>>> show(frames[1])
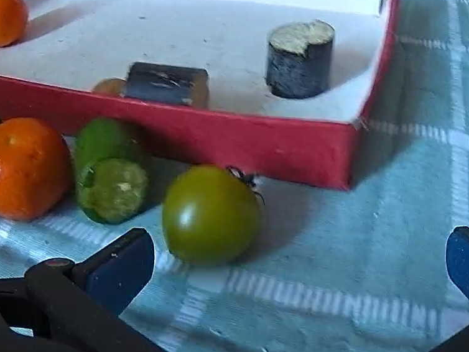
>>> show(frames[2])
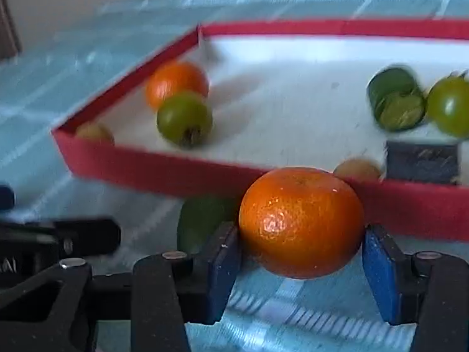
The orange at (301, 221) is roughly 36mm across.
